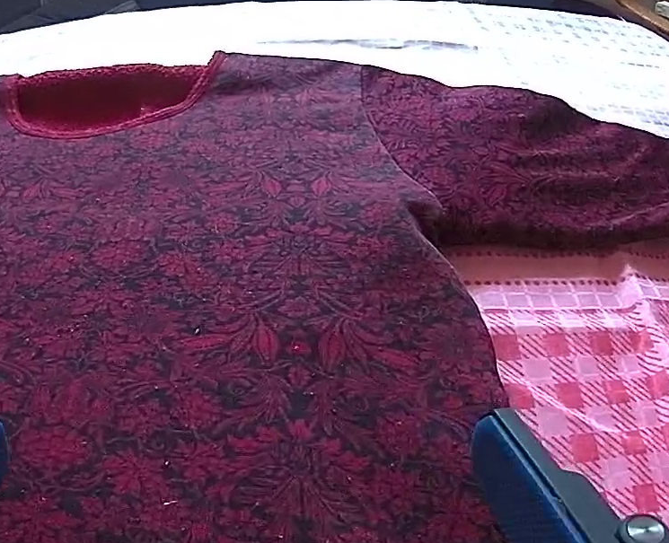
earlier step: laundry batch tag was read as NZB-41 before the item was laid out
Tell me how far into the scene point (333, 94) sits, measured from the camera. 36.3 cm, roughly.
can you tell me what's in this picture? a dark red floral long-sleeved top is laid out flat on pink checked and white fabric, with blue and black gripper fingers at the edges.
Give the depth of the sweater near (144, 326) relative to the camera. Its depth is about 21.2 cm.
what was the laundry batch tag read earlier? it was NZB-41
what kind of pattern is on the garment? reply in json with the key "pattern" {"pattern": "floral"}
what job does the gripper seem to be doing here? probably folding or laying out clothing
